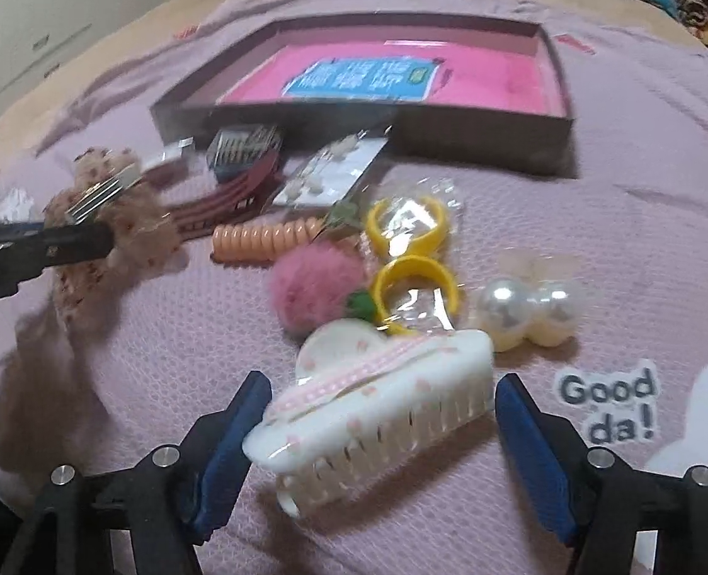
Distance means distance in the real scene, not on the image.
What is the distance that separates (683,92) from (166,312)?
1.607 ft

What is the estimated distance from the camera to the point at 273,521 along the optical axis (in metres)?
0.117

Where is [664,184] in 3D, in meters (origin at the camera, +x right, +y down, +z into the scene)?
(0.195, -0.065, 0.179)

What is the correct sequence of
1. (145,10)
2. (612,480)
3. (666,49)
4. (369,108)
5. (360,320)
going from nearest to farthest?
(612,480) < (360,320) < (369,108) < (666,49) < (145,10)

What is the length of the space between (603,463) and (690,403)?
0.101 meters

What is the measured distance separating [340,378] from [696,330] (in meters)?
0.163

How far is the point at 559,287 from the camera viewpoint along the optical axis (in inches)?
5.11

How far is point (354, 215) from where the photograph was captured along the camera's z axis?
0.159 meters

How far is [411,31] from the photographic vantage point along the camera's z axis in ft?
1.128

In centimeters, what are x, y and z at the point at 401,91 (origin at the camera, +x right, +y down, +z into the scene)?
(3.5, -15.5, 27.6)

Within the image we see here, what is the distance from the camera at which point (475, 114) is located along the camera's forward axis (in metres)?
0.187

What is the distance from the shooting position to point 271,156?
205 millimetres

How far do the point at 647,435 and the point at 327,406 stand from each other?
124mm

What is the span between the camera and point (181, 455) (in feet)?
0.235

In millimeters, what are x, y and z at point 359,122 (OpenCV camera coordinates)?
(2, -97, 213)

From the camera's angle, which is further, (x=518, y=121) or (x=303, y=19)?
(x=303, y=19)

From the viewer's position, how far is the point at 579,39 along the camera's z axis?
34.2 cm

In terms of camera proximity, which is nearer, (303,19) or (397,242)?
(397,242)

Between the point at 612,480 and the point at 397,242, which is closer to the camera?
the point at 612,480

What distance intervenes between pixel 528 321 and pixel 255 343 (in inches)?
4.33

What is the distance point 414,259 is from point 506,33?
31.5 cm

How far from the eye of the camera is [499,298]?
132mm

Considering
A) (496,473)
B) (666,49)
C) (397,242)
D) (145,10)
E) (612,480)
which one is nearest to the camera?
(612,480)
